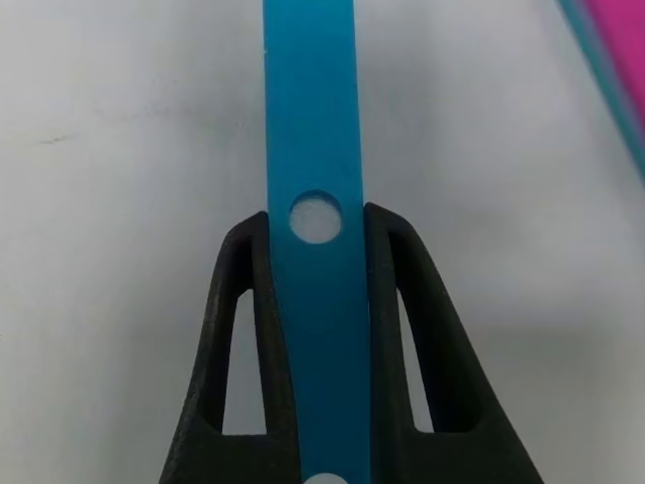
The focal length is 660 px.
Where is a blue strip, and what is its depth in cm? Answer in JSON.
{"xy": [312, 143], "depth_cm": 12.7}
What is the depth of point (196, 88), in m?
0.15
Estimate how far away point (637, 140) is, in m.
0.14
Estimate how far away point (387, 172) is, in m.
0.15
